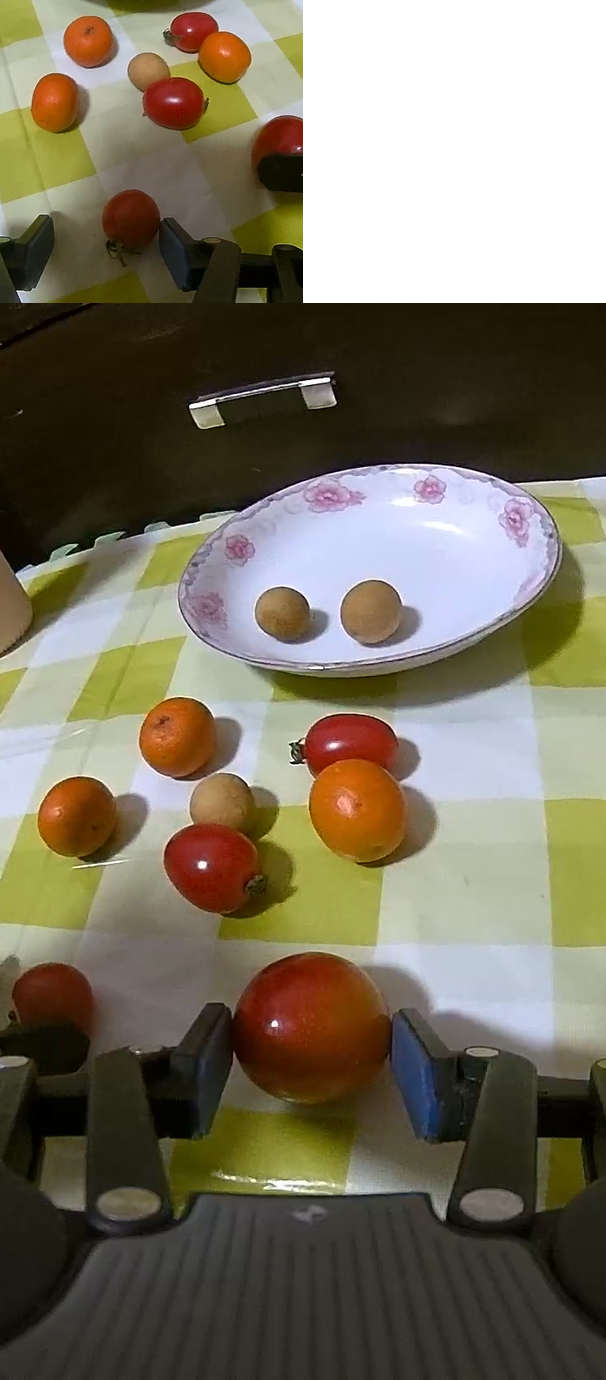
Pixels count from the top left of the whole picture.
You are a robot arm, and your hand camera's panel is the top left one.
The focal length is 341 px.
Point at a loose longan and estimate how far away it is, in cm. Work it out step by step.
Location: (148, 71)
Edges: (129, 79), (163, 60)
Size in the image = √((163 - 129)² + (79 - 60)²) = 39 px
Actual size ≈ 2.5 cm
Distance from the camera = focal length × actual size / size in the image = 341 × 2.5 / 39 = 21.9 cm
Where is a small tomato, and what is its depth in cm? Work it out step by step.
Location: (130, 219)
Edges: (108, 240), (154, 201)
Size in the image = √((154 - 108)² + (240 - 201)²) = 60 px
Actual size ≈ 2.9 cm
Distance from the camera = focal length × actual size / size in the image = 341 × 2.9 / 60 = 16.5 cm
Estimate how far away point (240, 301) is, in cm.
15.8
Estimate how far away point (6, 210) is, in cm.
17.7
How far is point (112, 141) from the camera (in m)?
0.199
